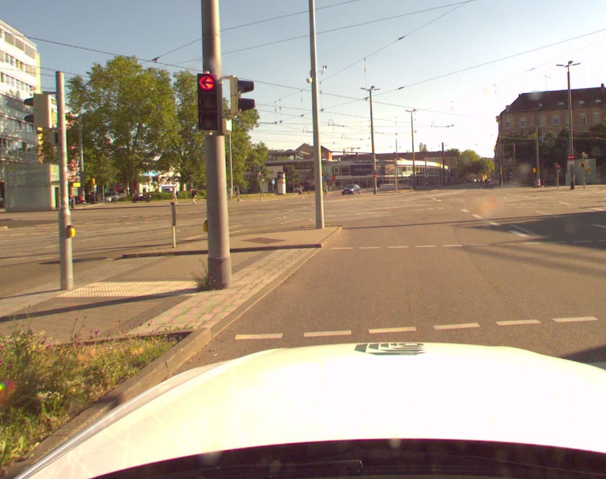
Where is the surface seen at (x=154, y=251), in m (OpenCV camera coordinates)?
(-3.40, 0.21, 11.17)

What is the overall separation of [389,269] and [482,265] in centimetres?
177

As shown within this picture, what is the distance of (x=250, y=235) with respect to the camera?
42.7ft

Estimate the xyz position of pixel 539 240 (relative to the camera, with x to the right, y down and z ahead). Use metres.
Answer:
(6.37, 0.08, 10.48)

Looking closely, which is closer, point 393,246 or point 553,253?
point 553,253

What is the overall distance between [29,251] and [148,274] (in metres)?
6.67

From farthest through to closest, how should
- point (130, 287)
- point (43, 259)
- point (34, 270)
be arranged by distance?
point (43, 259), point (34, 270), point (130, 287)

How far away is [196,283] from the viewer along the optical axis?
7332mm

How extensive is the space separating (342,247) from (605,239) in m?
6.99

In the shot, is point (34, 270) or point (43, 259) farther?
point (43, 259)

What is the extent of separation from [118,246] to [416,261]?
28.7 ft

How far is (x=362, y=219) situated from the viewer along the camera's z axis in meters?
18.0

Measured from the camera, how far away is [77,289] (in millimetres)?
7819

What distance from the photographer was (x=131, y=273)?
29.3 ft

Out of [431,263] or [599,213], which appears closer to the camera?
[431,263]

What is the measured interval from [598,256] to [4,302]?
1028cm

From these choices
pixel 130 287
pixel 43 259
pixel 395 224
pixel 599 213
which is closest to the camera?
pixel 130 287

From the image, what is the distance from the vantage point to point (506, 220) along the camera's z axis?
15603 millimetres

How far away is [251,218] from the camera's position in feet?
72.5

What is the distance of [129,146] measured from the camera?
6117 centimetres

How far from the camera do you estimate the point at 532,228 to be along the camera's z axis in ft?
42.5

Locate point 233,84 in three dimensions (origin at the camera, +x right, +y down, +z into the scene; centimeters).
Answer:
(-100, -230, 642)

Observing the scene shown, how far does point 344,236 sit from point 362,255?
3.28m
